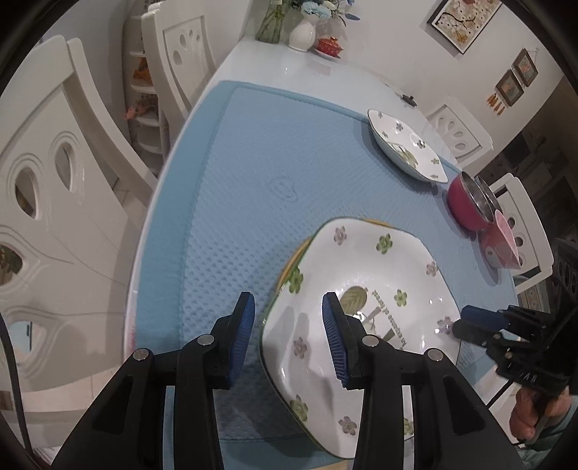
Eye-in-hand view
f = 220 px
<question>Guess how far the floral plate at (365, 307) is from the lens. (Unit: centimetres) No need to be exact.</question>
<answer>about 16cm</answer>
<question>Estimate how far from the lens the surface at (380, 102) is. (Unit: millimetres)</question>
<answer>about 501mm</answer>
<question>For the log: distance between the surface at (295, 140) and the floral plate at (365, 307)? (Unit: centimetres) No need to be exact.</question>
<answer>about 21cm</answer>
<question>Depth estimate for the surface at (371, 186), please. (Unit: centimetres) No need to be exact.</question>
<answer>about 26cm</answer>
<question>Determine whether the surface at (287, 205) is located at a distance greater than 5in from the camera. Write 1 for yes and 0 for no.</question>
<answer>1</answer>
